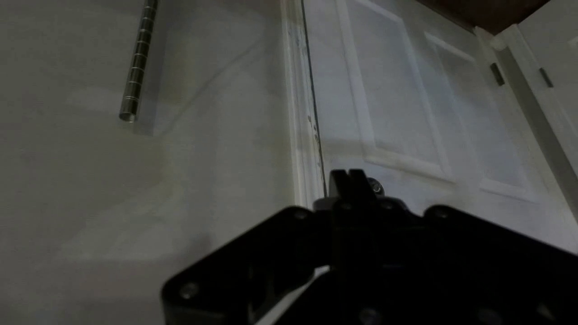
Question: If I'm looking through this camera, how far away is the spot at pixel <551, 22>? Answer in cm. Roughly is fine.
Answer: 120 centimetres

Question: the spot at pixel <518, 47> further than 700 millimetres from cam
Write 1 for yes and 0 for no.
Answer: 1

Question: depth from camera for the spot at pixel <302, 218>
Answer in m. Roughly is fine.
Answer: 0.12 metres

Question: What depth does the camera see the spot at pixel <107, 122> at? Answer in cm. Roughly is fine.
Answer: 48 centimetres

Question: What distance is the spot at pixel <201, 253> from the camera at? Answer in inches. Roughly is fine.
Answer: 18 inches

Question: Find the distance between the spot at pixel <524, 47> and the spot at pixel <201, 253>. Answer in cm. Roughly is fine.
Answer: 142 centimetres

